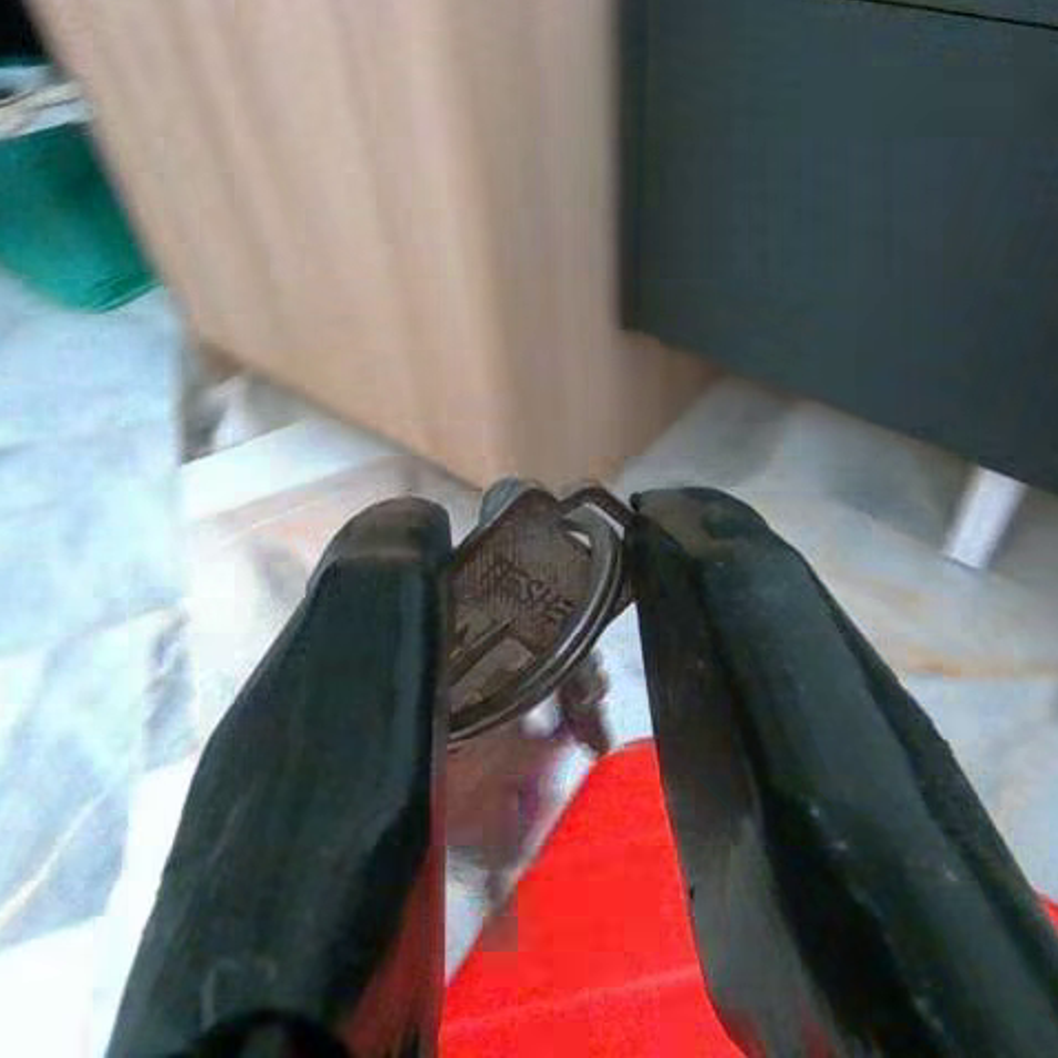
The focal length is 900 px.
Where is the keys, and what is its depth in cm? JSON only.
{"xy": [523, 612], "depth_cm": 10.4}
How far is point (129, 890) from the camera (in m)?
0.773
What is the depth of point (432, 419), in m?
0.892
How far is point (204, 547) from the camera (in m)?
1.016
